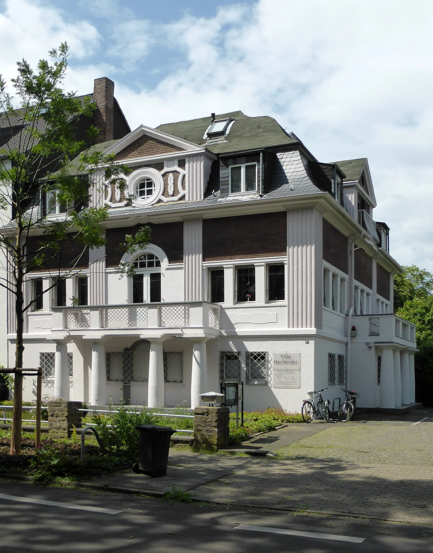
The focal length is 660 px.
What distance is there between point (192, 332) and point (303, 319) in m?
3.87

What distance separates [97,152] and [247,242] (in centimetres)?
1020

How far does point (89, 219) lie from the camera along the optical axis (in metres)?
14.5

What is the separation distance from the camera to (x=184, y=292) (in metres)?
25.0

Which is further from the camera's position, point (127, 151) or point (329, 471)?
point (127, 151)

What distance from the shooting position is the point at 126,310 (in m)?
24.1

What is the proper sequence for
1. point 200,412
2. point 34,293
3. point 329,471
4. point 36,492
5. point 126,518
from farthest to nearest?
point 34,293 > point 200,412 > point 329,471 > point 36,492 > point 126,518

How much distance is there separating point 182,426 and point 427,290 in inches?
1887

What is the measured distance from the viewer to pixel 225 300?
79.8ft

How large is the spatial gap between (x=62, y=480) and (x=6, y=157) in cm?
690

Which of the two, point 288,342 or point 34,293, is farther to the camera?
point 34,293

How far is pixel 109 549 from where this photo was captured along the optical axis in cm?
705

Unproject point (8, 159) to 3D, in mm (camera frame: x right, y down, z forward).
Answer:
(-4722, -2643, 14909)

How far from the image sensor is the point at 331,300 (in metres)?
25.2

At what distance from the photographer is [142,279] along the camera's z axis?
85.7ft

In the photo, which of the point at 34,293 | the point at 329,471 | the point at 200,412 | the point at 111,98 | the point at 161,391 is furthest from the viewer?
the point at 111,98

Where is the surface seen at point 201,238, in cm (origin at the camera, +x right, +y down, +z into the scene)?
(-55, -144, 2486)

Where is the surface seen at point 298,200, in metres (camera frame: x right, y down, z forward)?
(2.87, -2.66, 22.94)

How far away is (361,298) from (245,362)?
9072 millimetres

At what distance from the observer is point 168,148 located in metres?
25.7

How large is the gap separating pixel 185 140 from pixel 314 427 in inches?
466

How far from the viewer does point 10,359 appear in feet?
95.4
